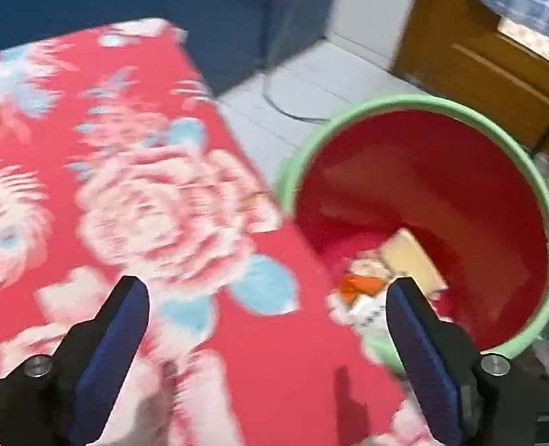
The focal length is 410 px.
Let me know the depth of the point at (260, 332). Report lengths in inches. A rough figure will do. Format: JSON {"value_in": 8}
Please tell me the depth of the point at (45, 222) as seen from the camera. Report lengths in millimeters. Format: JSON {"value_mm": 223}
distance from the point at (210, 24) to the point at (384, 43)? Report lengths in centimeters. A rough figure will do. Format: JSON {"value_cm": 72}
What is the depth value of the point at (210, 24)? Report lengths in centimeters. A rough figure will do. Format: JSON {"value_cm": 92}
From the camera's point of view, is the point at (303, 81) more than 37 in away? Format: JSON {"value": true}
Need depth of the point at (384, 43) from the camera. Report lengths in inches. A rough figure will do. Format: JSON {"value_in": 53}
